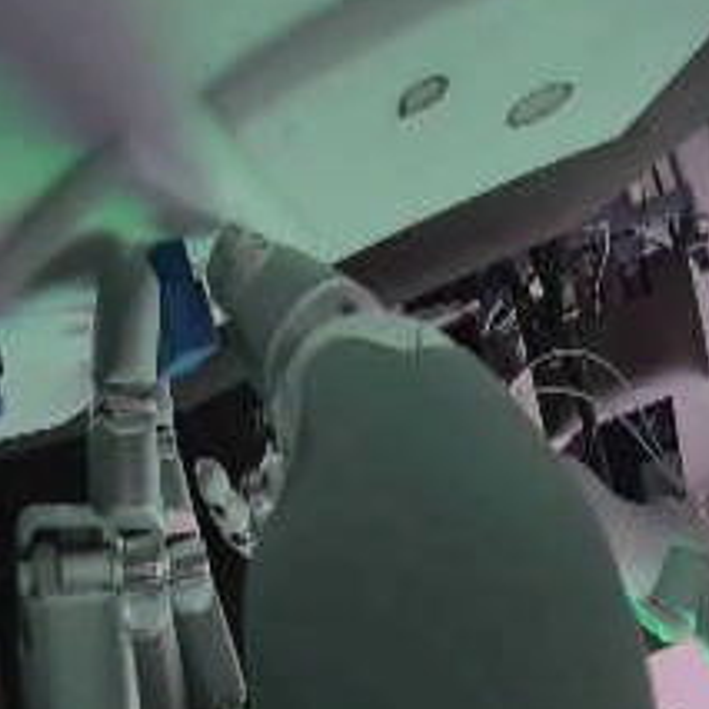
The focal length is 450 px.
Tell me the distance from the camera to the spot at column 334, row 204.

Roughly 14.5 centimeters

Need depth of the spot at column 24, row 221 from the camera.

Roughly 8.0 centimeters

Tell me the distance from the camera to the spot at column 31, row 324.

Roughly 12.3 centimeters

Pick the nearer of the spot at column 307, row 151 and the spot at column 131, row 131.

The spot at column 131, row 131

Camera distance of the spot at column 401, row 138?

Roughly 12.0 centimeters

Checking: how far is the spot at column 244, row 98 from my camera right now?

Roughly 8.1 centimeters

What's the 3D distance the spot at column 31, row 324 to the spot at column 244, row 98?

Roughly 10.0 centimeters

